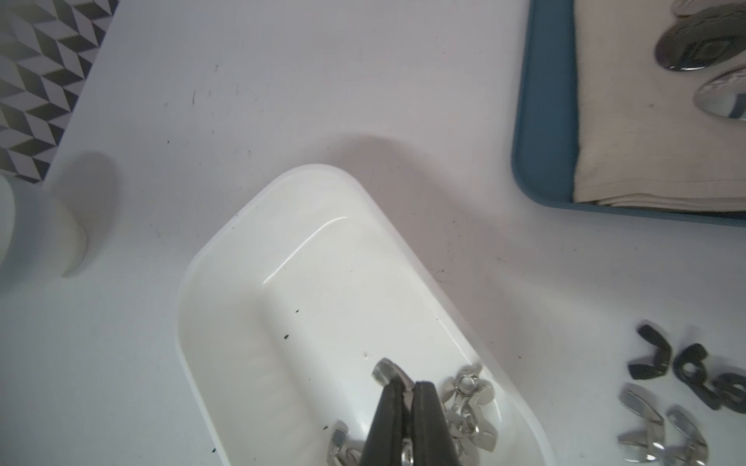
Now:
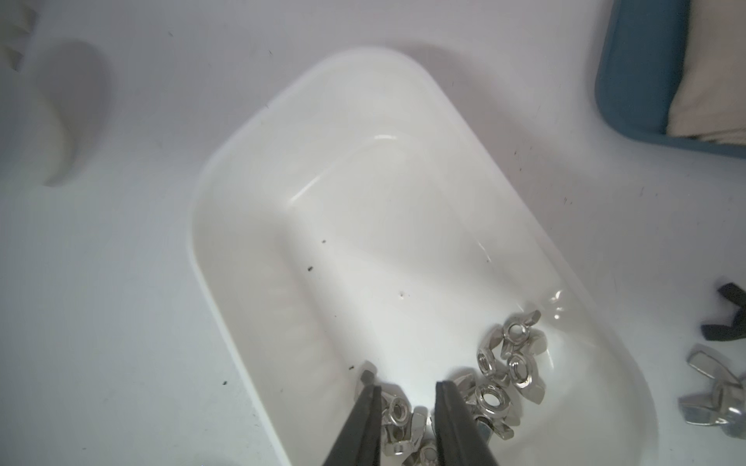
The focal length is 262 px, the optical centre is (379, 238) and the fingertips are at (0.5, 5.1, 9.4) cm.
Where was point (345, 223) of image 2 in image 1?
[314, 294]
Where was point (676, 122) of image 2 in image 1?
[579, 190]
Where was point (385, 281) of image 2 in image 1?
[350, 343]
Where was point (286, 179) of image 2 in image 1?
[262, 260]
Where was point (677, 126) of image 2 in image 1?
[580, 193]
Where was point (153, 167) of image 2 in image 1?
[151, 257]
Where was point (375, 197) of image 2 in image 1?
[338, 269]
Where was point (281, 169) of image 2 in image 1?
[256, 253]
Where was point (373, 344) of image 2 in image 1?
[344, 403]
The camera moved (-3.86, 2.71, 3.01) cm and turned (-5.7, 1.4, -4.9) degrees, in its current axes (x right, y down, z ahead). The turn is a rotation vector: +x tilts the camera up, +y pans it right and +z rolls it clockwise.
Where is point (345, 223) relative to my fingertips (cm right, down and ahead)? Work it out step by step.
In image 1: (314, 294)
Lens distortion: small
Corrected for the turn = (314, 294) rotated by (5.7, -1.4, 4.9) degrees = (305, 262)
Shift in x = 305 - 345 = -40 px
Pixels from centre = 305 - 379 = -74 px
Depth = (focal length × move right - pixels from centre × move ahead) / shift = (262 × (-3.86) - (-74) × 3.01) / (-40) = (-1011.32 - (-222.74)) / (-40) = -788.58 / (-40) = 19.7 cm
Right of the camera = (x - centre x) × depth / focal length = (345 - 379) × 19.7 / 262 = -2.6 cm
Down from the camera = (y - centre y) × depth / focal length = (223 - 238) × 19.7 / 262 = -1.1 cm
From the fingertips = (right, down, depth) - fingertips = (-2.6, -1.1, 19.7) - (0.5, 5.1, 9.4) = (-3.1, -6.2, 10.3) cm
Between the fingers? no
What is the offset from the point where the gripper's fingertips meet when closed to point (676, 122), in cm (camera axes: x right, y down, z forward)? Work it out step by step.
In image 1: (579, 190)
Lens distortion: small
Corrected for the turn = (579, 190) rotated by (5.7, -1.4, 4.9) degrees = (577, 181)
Shift in x = 577 - 676 = -99 px
Pixels from centre = 577 - 379 = 198 px
Depth = (focal length × move right - pixels from centre × move ahead) / shift = (262 × (-3.86) - 198 × 3.01) / (-99) = (-1011.32 - 595.98) / (-99) = -1607.3 / (-99) = 16.2 cm
Right of the camera ≈ 18.5 cm
Down from the camera ≈ -6.8 cm
From the fingertips = (right, down, depth) - fingertips = (18.5, -6.8, 16.2) - (0.5, 5.1, 9.4) = (18.0, -11.9, 6.8) cm
Between the fingers? no
